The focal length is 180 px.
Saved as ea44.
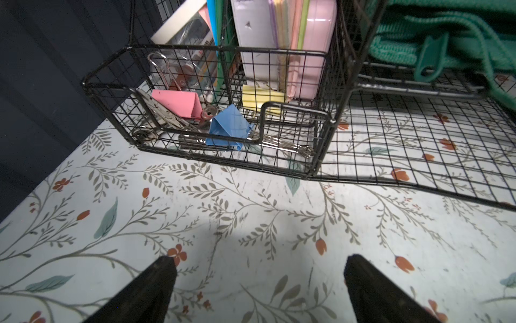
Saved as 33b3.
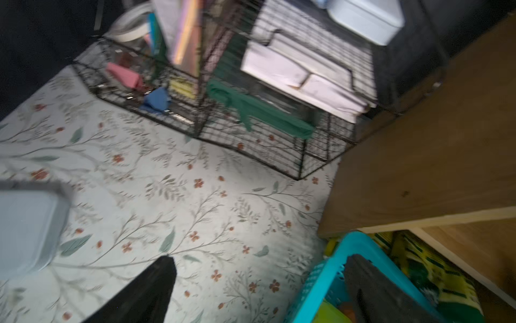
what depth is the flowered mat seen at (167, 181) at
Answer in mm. 297 millimeters
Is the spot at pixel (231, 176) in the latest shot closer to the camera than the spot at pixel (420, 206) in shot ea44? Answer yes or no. No
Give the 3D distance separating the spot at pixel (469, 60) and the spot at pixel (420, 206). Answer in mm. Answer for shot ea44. 107 millimeters
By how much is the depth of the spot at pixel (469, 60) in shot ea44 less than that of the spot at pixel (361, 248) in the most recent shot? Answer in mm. 154 millimeters
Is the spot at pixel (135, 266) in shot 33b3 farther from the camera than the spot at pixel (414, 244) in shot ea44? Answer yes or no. Yes
